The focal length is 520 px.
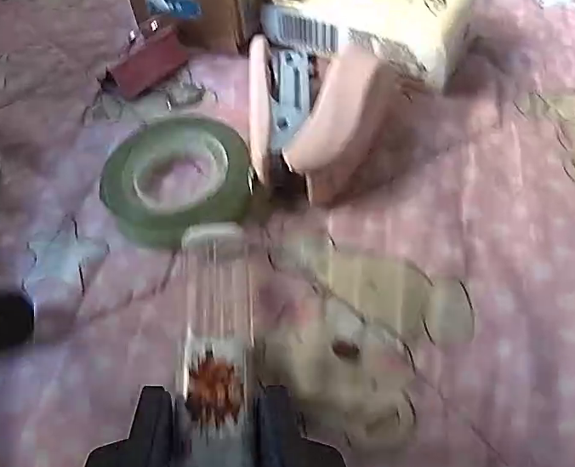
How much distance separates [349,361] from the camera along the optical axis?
0.425 feet

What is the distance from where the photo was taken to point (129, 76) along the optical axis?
189 millimetres

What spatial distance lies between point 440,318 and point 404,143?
0.063 metres

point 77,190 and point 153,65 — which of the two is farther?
point 153,65

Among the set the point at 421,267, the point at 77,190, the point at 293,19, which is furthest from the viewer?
the point at 293,19

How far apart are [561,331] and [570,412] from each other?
23mm

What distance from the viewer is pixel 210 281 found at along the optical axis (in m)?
0.137

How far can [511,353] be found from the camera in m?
0.127

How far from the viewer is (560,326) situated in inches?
5.13

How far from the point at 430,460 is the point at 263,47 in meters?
0.134

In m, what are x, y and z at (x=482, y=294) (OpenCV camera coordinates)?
(0.054, 0.016, 0.138)

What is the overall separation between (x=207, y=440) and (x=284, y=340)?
0.035 meters

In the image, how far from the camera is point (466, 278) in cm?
14.1

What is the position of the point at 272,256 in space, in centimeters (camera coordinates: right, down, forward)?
(-0.4, 0.6, 14.8)

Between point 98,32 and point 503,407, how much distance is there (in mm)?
227

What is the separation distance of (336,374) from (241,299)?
0.031m

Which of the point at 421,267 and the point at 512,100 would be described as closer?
the point at 421,267

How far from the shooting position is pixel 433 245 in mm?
147

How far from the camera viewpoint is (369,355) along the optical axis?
0.130 metres

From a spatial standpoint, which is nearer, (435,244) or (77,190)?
(435,244)

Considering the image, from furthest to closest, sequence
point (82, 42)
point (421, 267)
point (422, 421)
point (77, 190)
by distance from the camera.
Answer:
point (82, 42), point (77, 190), point (421, 267), point (422, 421)

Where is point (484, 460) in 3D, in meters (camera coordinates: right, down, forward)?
(0.049, 0.053, 0.112)

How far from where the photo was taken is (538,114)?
17.7 centimetres
